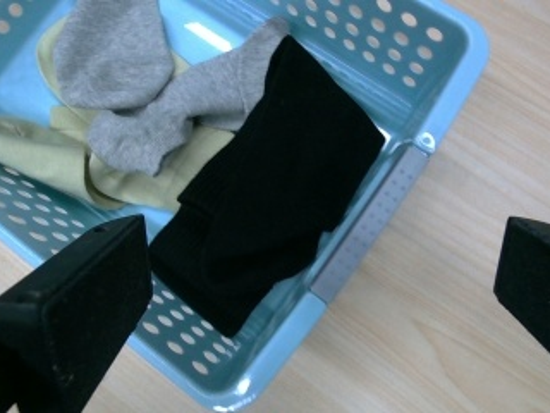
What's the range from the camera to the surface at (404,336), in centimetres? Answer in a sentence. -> The picture puts the surface at (404,336) at a depth of 23.2 cm.
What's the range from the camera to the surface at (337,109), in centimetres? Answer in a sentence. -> The picture puts the surface at (337,109) at a depth of 22.3 cm.
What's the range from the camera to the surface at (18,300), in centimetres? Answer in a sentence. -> The picture puts the surface at (18,300) at a depth of 5.8 cm.
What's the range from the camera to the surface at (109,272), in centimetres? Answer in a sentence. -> The picture puts the surface at (109,272) at a depth of 7.4 cm.
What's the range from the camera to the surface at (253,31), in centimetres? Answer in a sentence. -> The picture puts the surface at (253,31) at a depth of 24.5 cm.
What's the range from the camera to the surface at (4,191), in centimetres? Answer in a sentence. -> The picture puts the surface at (4,191) at a depth of 21.7 cm.
